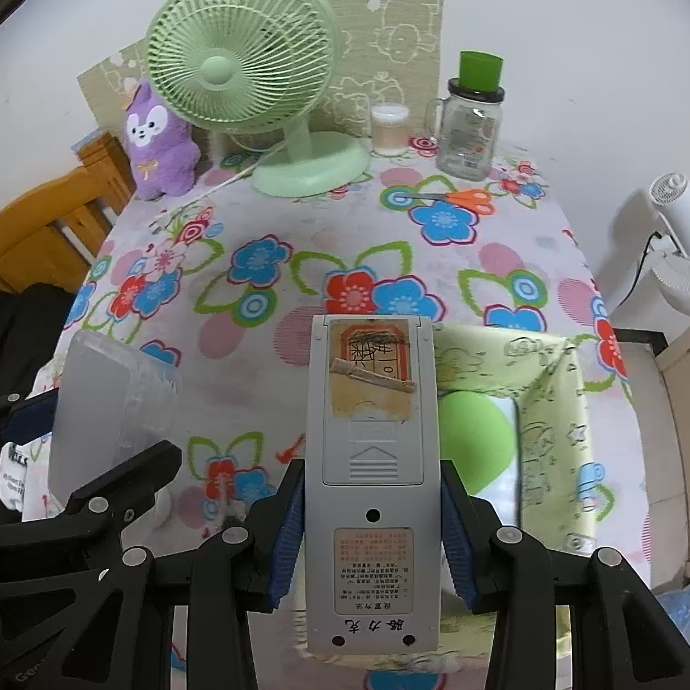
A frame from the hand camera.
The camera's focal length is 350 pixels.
the white remote at (372, 435), width
(A) 6.8cm
(B) 4.3cm
-> B
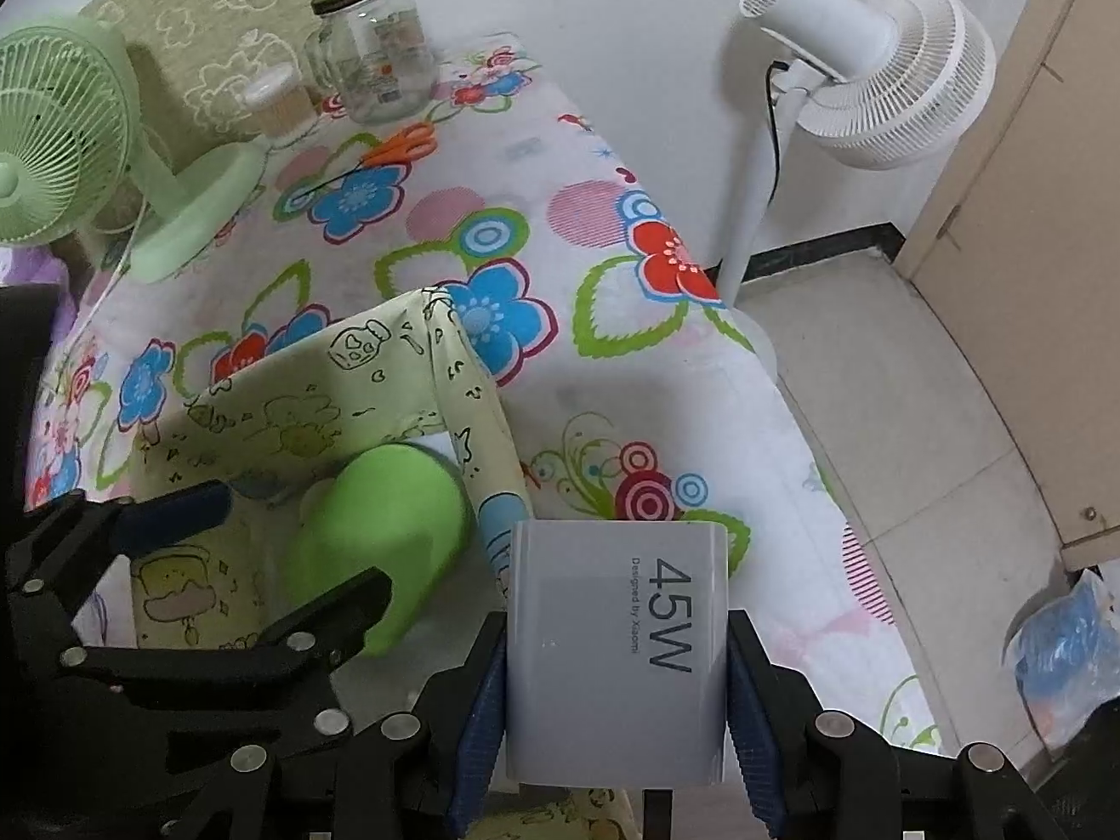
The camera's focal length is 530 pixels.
the white charger block at (618, 611), width
(A) 8.2cm
(B) 4.2cm
(C) 30.8cm
(D) 15.9cm
-> B
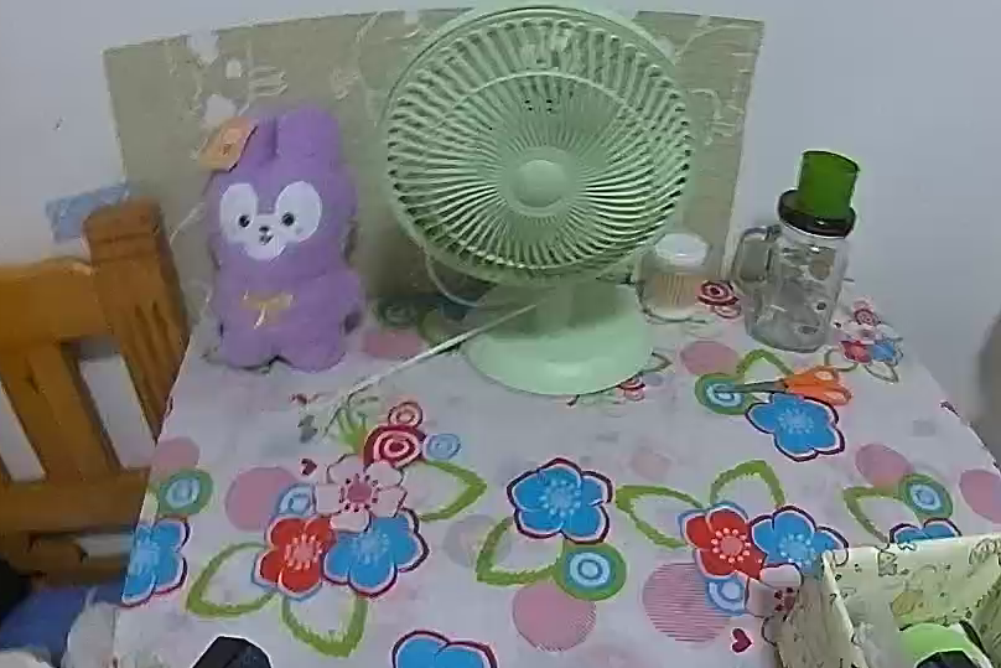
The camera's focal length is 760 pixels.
the green desk fan at (538, 134), width
(A) 11.7cm
(B) 20.4cm
-> B
